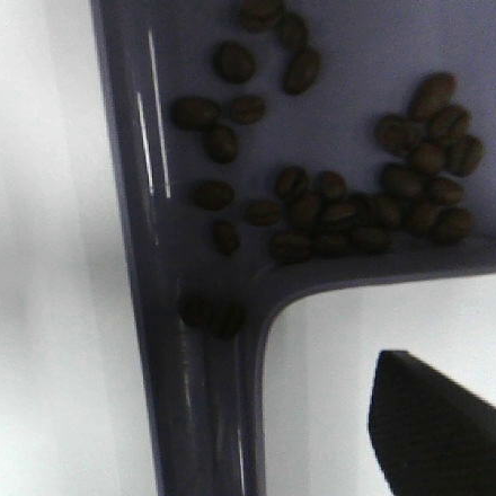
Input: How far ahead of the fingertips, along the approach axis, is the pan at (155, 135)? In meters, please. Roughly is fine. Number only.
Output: 0.04
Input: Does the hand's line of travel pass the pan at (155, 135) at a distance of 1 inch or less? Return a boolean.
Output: false
